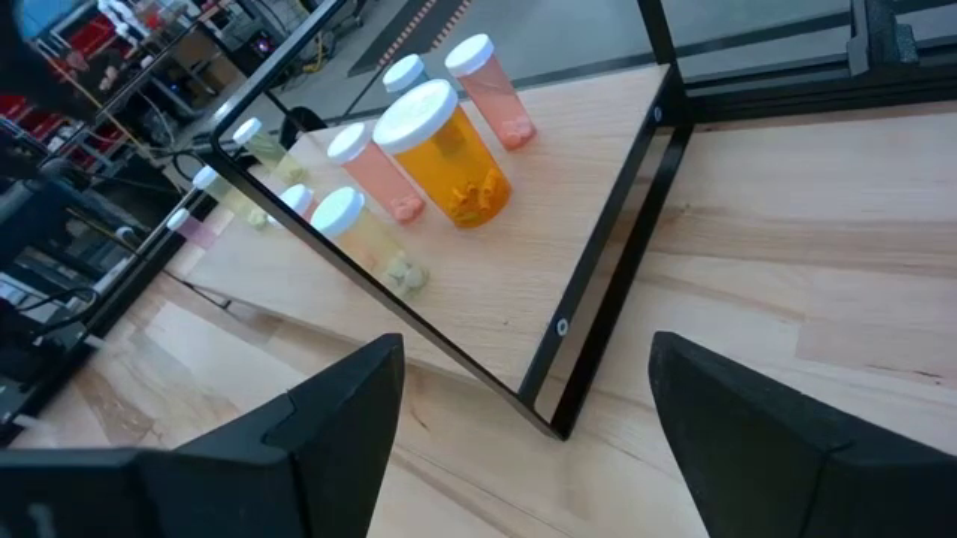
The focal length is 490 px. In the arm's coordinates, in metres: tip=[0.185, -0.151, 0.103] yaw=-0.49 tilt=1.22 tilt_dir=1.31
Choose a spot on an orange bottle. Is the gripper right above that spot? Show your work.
Orange bottle: at (444, 154)
Where the gripper would land: (668, 509)
Error right in the image ~ -0.038 m
Error up in the image ~ 0.134 m
Image right, in the arm's axes = (cos(yaw), sin(yaw)) = (cos(-0.49), sin(-0.49)) = (0.882, -0.471)
Image up, in the arm's axes = (-sin(yaw), cos(yaw)) = (0.471, 0.882)
Move = error right * image right + error up * image up = -0.038 * (0.882, -0.471) + 0.134 * (0.471, 0.882) = (0.030, 0.136) m
New position = tip + move = (0.185, -0.151) + (0.030, 0.136) = (0.215, -0.015) m
Length of the move = sqrt(0.030**2 + 0.136**2) = 0.139 m
Lined up (within 0.02 m)? 0.139 >= 0.02, so no
